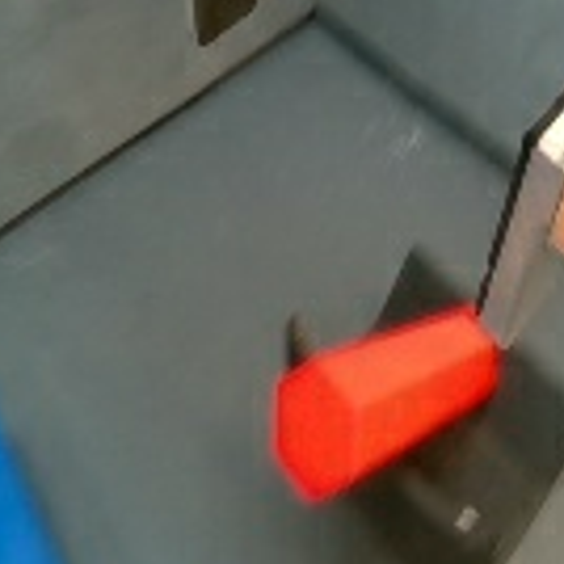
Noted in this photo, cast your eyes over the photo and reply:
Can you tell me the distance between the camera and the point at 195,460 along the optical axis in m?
0.36

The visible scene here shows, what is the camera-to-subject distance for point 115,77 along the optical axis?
0.47 metres

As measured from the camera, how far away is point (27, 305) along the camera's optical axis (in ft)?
1.36

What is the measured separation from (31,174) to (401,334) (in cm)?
27.6

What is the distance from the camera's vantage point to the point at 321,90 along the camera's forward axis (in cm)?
51.6

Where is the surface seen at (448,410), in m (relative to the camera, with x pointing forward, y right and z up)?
(0.306, 0.078, -0.045)

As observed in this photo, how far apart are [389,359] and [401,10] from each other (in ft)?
1.01

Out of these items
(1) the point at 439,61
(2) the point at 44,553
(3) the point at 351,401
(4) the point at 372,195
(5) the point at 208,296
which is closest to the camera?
(3) the point at 351,401

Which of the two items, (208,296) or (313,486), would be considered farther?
(208,296)

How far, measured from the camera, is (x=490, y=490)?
1.125 ft

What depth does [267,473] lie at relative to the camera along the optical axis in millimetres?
357

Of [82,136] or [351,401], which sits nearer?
[351,401]

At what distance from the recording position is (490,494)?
341 millimetres

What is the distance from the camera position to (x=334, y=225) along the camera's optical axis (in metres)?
0.45

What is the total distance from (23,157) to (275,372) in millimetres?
204

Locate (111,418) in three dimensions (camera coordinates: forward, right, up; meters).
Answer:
(0.375, -0.095, -0.058)

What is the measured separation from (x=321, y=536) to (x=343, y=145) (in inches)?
9.00

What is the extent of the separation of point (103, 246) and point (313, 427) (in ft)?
0.78

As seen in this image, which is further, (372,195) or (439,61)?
(439,61)

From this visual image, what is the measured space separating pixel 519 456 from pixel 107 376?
234mm

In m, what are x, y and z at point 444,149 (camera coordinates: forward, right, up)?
(0.482, 0.120, 0.074)

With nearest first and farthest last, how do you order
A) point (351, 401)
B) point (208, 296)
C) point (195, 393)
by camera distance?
point (351, 401) → point (195, 393) → point (208, 296)

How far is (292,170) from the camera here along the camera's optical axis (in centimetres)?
47.2
